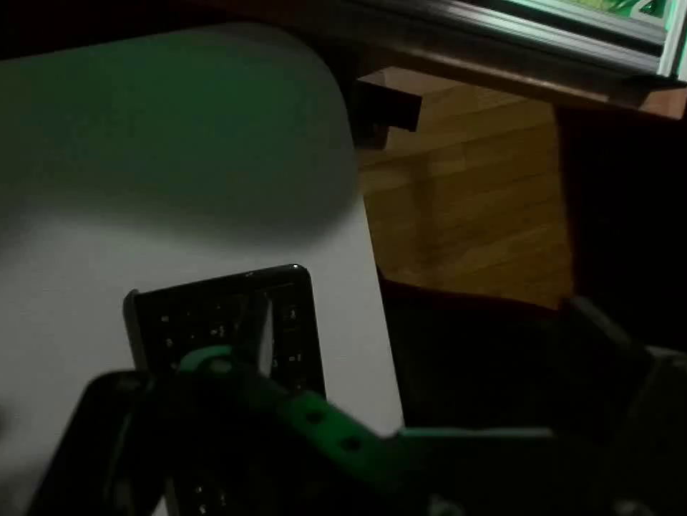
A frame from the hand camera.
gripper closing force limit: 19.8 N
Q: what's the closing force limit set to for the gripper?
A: the gripper's closing force limit is set to 19.8 N.
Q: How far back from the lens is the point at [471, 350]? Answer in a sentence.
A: The point at [471, 350] lies at roughly 43.6 cm from the camera.
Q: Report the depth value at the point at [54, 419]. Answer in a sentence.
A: The distance from the camera to the point at [54, 419] is 39.7 cm.
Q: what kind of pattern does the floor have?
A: wood grain planks
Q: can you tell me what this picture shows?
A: it's a dim view past a dark gripper with a green part, looking down at a black keyboard on a pale table with a wooden floor off to the side.
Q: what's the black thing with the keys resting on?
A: a pale, white-looking tabletop
